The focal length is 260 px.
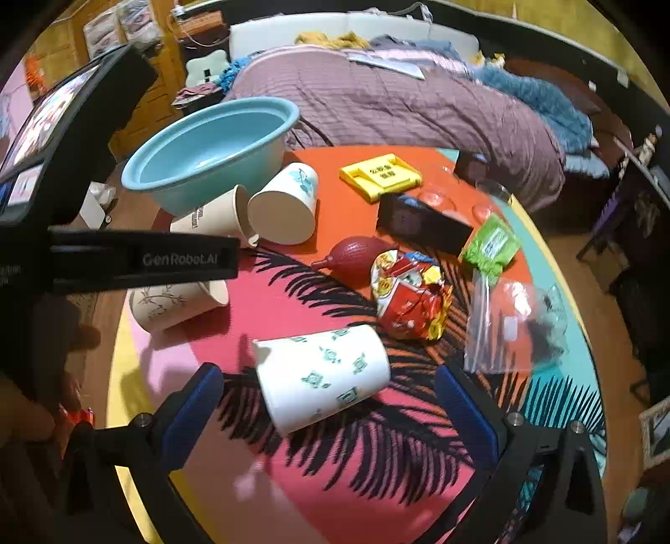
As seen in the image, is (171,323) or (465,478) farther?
(171,323)

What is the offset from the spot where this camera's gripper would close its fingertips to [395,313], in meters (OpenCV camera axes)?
(0.057, -0.018, 0.087)

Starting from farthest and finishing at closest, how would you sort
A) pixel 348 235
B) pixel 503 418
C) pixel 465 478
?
1. pixel 348 235
2. pixel 465 478
3. pixel 503 418

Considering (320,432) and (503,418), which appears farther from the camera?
(320,432)

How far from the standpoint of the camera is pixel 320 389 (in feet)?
0.511

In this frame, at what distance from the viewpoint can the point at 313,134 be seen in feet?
2.007

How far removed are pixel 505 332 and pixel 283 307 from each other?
23.0 cm

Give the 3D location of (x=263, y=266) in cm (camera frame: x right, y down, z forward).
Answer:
(-7.4, -2.9, 28.7)

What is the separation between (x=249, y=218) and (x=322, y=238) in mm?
90

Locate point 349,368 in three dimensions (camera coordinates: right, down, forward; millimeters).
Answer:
(14, 50, 165)

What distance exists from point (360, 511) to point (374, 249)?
0.255 m

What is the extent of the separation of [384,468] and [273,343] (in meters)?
0.140

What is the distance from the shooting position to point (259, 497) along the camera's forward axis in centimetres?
16.4

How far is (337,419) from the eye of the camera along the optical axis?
19.9cm

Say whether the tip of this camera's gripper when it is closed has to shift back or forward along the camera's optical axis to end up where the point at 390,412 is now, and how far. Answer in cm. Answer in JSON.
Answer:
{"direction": "forward", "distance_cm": 7.1}

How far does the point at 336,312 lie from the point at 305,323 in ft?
0.107

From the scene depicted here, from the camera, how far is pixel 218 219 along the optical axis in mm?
249

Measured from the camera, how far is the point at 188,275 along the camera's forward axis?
0.103m

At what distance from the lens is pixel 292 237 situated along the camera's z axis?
0.293 meters

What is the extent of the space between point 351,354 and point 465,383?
9.0cm

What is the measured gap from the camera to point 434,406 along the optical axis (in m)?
0.198

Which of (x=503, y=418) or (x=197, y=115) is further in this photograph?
(x=197, y=115)

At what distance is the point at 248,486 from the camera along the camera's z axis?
0.169m

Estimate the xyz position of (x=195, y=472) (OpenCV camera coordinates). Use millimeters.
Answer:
(-124, 168, 172)

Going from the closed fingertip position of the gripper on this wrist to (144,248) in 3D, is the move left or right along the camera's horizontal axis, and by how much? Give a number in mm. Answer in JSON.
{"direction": "left", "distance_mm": 70}

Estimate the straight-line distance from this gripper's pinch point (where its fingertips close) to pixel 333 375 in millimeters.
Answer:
36

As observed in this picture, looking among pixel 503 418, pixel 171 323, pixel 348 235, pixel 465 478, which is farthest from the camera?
pixel 348 235
